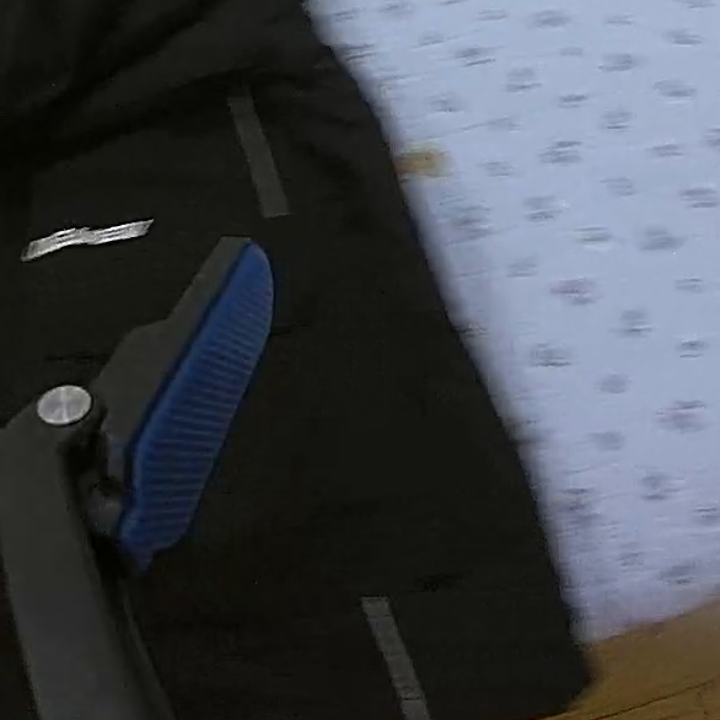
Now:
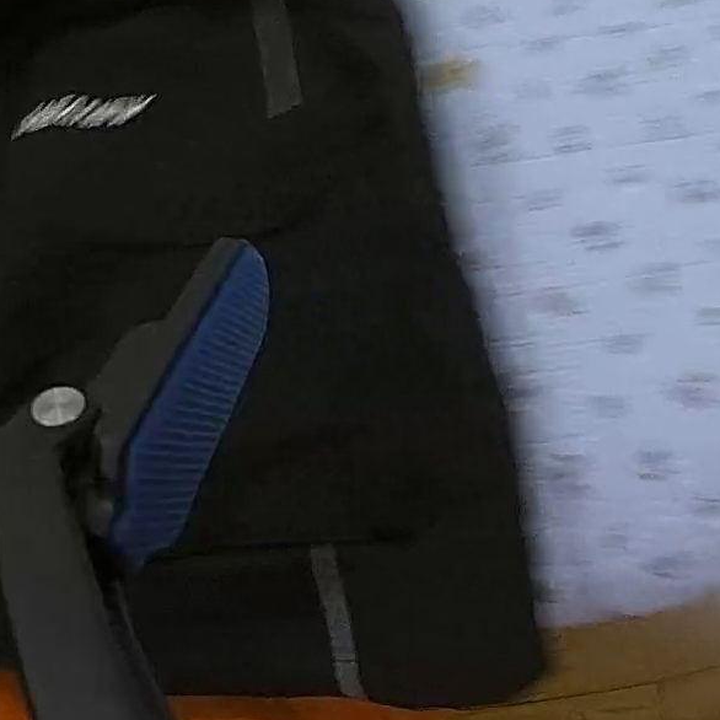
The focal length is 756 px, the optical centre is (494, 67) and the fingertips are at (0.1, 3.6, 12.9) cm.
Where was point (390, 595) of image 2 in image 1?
[440, 633]
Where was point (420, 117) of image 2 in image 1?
[403, 201]
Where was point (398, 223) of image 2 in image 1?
[395, 306]
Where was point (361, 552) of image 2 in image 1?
[410, 599]
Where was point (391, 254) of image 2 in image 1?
[394, 335]
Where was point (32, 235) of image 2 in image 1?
[58, 355]
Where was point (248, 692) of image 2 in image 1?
out of view
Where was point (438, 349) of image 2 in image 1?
[448, 412]
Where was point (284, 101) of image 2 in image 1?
[275, 206]
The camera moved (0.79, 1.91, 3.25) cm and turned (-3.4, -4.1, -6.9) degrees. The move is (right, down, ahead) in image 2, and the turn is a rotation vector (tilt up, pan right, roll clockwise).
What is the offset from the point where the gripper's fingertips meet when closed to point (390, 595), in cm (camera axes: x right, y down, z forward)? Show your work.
In image 1: (440, 633)
Lens distortion: too large to triangulate
Depth by eye: about 23.5 cm
Right of the camera: about -4.0 cm
Down from the camera: about 20.2 cm
From the fingertips = (right, down, depth) - fingertips = (-4.0, 20.2, 23.5) - (0.1, 3.6, 12.9) = (-4.1, 16.6, 10.6) cm
Between the fingers? no
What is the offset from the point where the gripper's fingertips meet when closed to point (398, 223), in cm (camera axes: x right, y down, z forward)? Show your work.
In image 1: (395, 306)
Lens distortion: too large to triangulate
Depth by eye: about 29.7 cm
Right of the camera: about -3.9 cm
Down from the camera: about 6.3 cm
From the fingertips = (right, down, depth) - fingertips = (-3.9, 6.3, 29.7) - (0.1, 3.6, 12.9) = (-4.0, 2.7, 16.8) cm
Between the fingers? no
